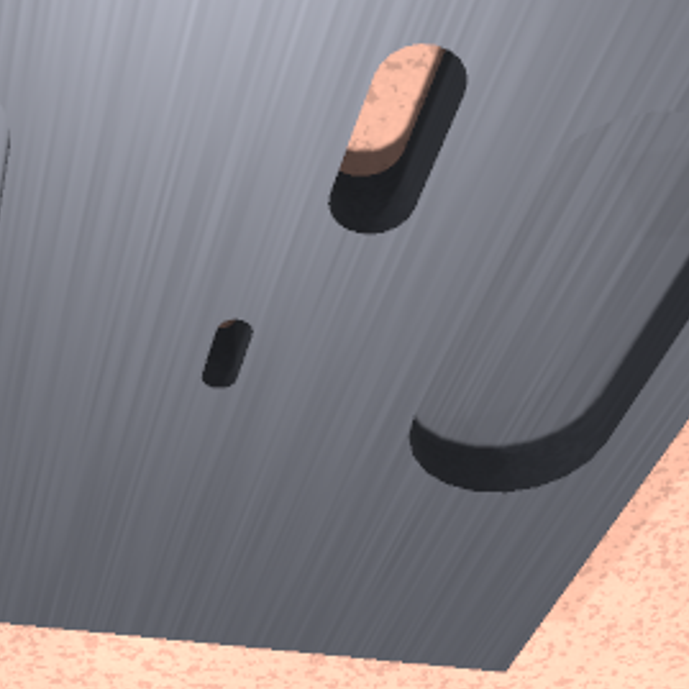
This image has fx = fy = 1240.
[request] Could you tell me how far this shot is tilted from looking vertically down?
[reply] 46°
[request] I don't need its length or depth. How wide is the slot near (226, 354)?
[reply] 0.004 m
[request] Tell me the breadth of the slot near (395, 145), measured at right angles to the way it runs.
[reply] 0.009 m
